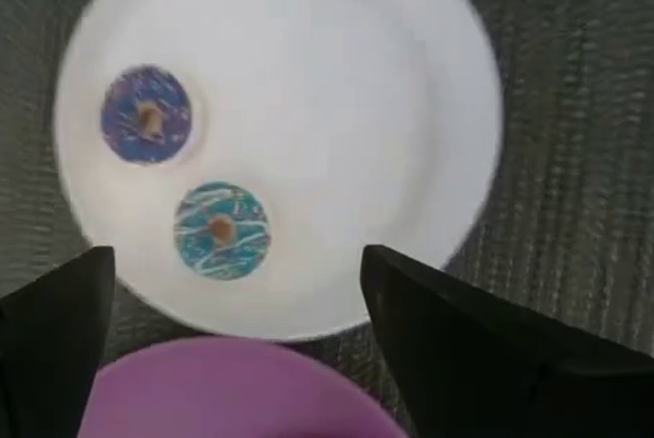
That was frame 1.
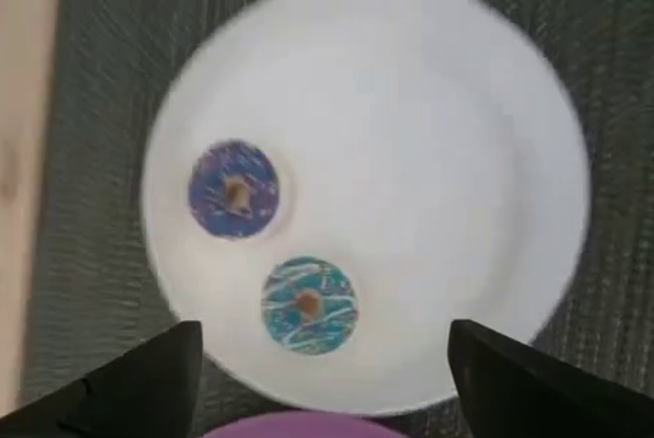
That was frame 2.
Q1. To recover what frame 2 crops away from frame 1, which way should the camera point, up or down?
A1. down

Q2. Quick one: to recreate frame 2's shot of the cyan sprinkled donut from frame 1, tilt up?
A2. yes

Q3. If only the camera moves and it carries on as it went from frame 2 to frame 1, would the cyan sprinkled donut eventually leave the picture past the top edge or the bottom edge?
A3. the top edge

